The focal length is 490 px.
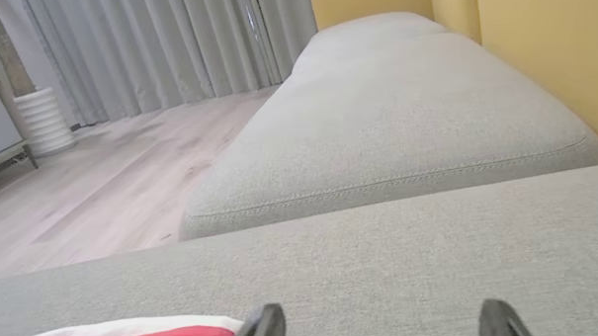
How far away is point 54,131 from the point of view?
10.884 ft

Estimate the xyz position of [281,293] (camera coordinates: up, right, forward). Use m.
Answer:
(-0.075, -0.012, 0.294)

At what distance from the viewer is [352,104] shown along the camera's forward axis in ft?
2.626

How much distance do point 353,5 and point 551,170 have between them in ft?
7.893

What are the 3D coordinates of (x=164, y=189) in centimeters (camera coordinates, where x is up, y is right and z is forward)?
(-9.1, -51.2, 200.7)

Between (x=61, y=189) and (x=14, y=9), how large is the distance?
196.6 cm

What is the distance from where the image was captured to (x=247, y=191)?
0.632 metres

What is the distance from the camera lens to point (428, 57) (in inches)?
41.69

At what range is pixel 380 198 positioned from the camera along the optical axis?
580 mm

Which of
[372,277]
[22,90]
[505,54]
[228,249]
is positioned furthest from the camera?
[22,90]

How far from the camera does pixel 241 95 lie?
3.743 m

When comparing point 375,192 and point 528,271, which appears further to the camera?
point 375,192

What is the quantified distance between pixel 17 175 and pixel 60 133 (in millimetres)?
455

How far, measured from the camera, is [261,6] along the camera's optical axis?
11.980ft

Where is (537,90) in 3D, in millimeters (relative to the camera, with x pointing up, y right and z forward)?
(117, 350, 715)

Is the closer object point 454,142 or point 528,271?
point 528,271

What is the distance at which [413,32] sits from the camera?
1.544 metres

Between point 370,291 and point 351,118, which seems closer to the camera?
point 370,291

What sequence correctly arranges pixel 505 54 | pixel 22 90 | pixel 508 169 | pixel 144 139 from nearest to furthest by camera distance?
pixel 508 169 < pixel 505 54 < pixel 144 139 < pixel 22 90

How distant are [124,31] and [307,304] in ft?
12.762

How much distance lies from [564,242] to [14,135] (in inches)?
124.59

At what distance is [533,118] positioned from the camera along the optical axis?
603 mm

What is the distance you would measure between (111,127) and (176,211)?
7.251ft
